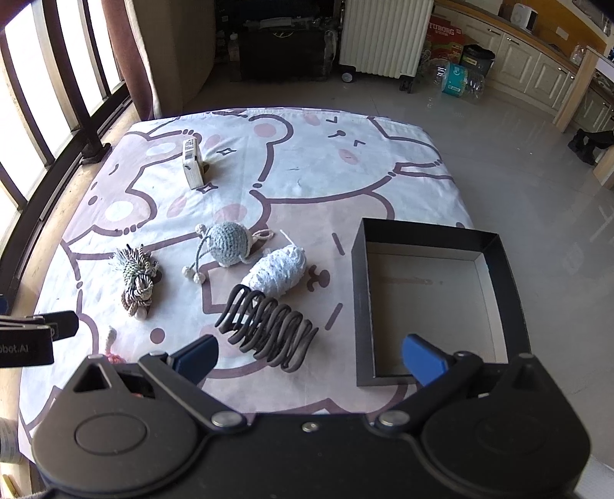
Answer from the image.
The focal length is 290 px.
<question>I'd like to know the distance between the white radiator at <383, 37> and the brown curtain at <130, 57>.</question>
<answer>94.3 cm</answer>
<question>Work out how far the brown curtain at <130, 57> is from the camera's viewpoint.</question>
<answer>42.6 cm</answer>
<question>What is the distance between the camera and point <453, 388>?</question>
<answer>6.7 cm</answer>
<question>Tell me the depth offset from point <295, 283> to the white radiator at <383, 37>.</question>
<answer>52.8 cm</answer>
<question>nearer the camera? point <353, 158> or point <144, 216></question>
<answer>point <144, 216></answer>
<question>From point <144, 216>, how far is point <103, 398>?</question>
<answer>41.3 cm</answer>
